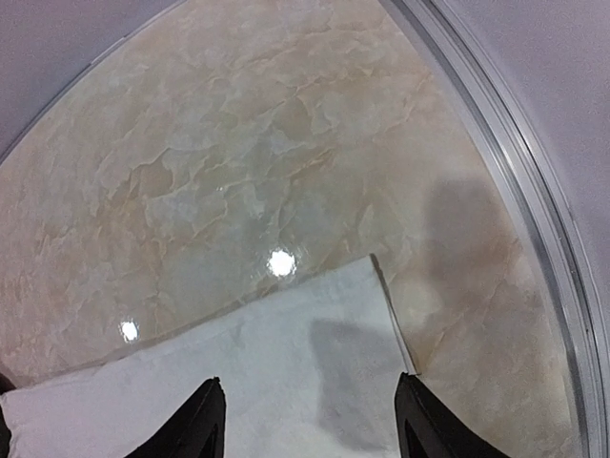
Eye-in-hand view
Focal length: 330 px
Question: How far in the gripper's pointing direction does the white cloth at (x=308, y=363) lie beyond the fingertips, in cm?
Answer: 6.2cm

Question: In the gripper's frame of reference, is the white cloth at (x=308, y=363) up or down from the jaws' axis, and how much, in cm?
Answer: 5.4cm down

